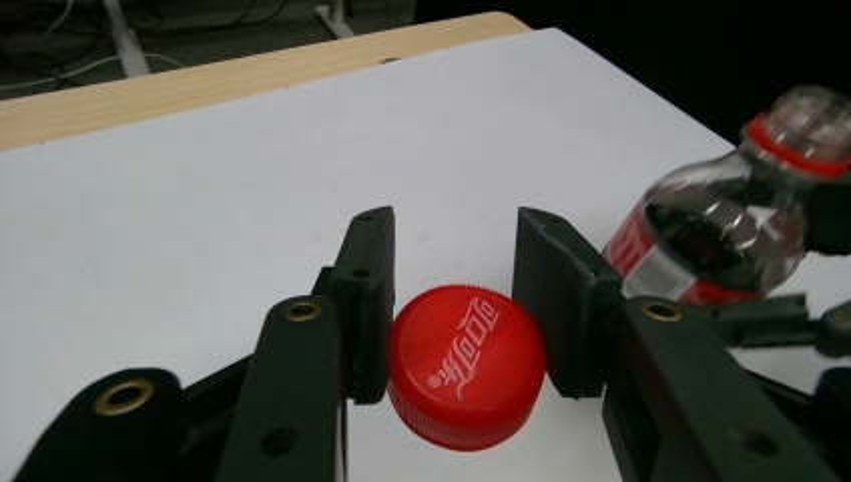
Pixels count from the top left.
**Question:** Is it true that the bottle seen at [723, 227] is anywhere but the right half of the image?
**Answer:** no

**Question:** Looking from the bottom of the picture upward, is the cap seen at [466, 364] seen earlier than the bottle seen at [723, 227]?
**Answer:** yes

**Question:** Which side of the photo is the bottle seen at [723, 227] not on, left or right?
**Answer:** left

